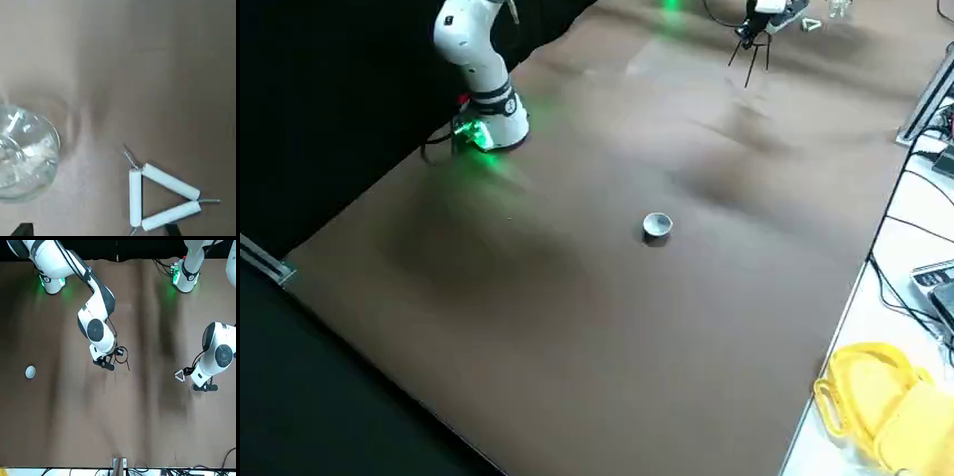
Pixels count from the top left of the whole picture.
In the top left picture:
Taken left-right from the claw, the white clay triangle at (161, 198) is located 2.0 inches right.
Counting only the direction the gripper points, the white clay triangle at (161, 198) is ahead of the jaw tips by 3.5 inches.
